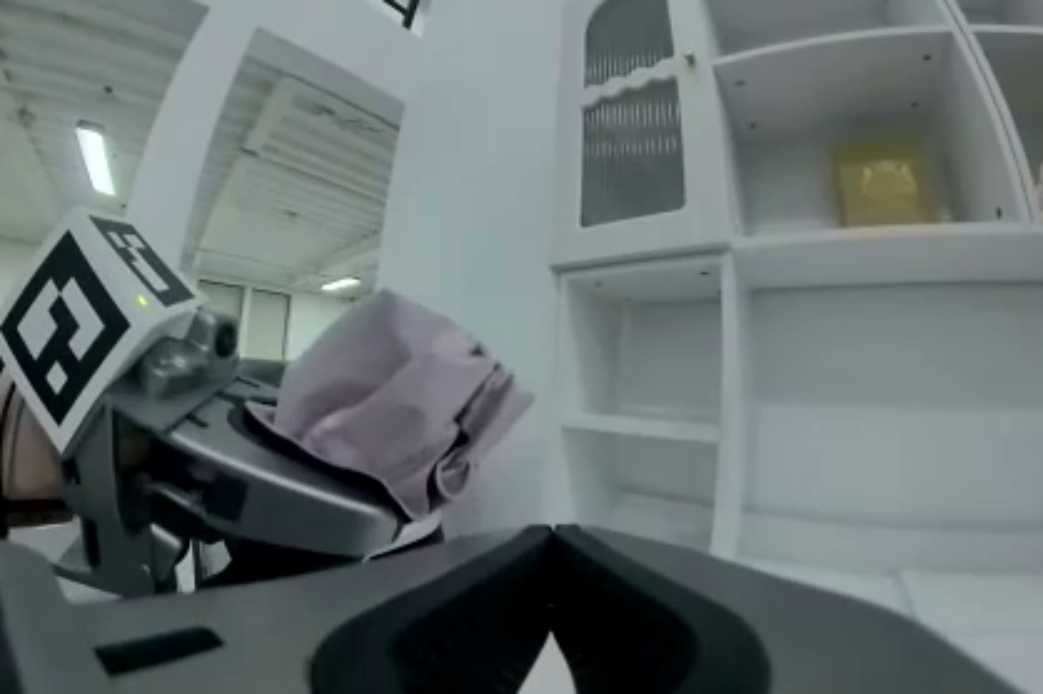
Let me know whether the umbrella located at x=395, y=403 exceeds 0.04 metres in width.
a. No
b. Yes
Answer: b. Yes
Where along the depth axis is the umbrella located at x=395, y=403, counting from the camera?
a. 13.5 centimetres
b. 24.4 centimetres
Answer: a. 13.5 centimetres
